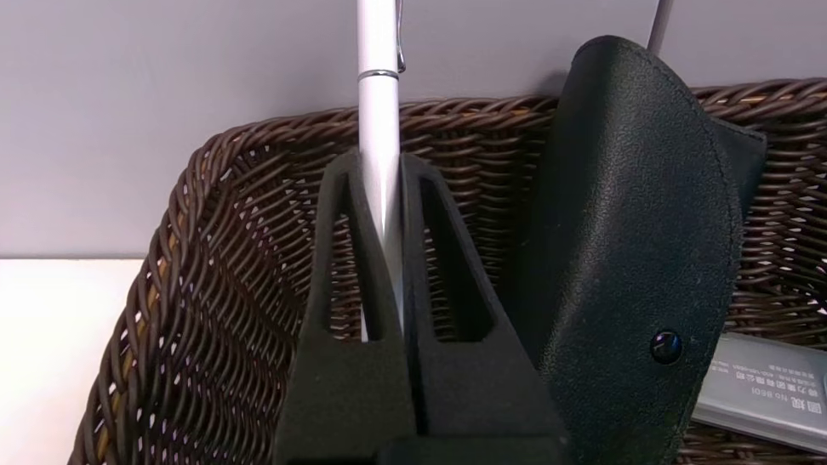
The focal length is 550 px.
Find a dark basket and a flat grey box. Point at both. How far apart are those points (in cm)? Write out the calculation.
Dark basket: at (202, 238), depth ≈ 20.8 cm
Flat grey box: at (789, 391), depth ≈ 19.8 cm
Gap in the image plane ≈ 22.2 cm
Depth gap = 20.8 − 19.8 = 1.0 cm
Distance = √(gap in the image plane² + depth gap²) = √(22.2² + 1.0²) = 22.2 cm
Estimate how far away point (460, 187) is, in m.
0.233
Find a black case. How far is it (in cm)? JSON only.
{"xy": [632, 246], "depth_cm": 16.7}
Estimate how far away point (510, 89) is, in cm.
21.8
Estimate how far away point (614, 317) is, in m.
0.166
